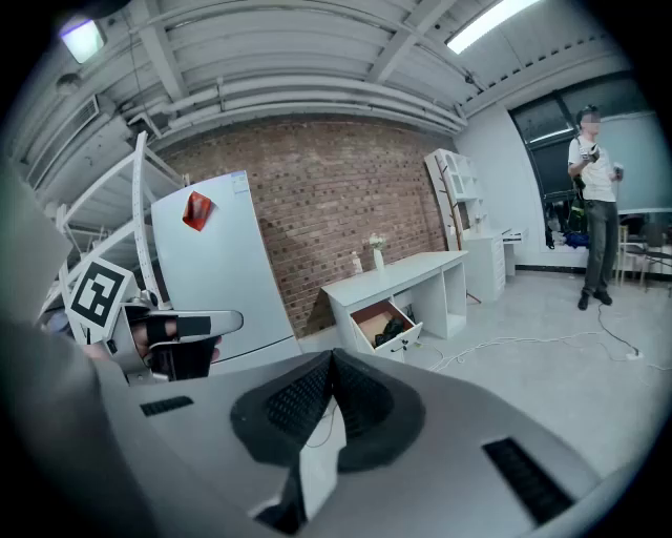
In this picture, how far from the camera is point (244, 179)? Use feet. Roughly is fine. Approximately 2 feet.
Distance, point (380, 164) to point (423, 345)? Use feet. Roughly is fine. Approximately 6 feet.
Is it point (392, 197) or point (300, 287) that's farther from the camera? Point (392, 197).
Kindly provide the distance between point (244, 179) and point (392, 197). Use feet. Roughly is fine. Approximately 5 feet.
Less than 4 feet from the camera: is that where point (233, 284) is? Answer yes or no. Yes.
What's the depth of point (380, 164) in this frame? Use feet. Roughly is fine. Approximately 5 feet.
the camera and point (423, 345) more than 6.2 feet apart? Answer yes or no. No.
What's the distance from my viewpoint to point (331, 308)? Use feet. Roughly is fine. Approximately 4 feet.
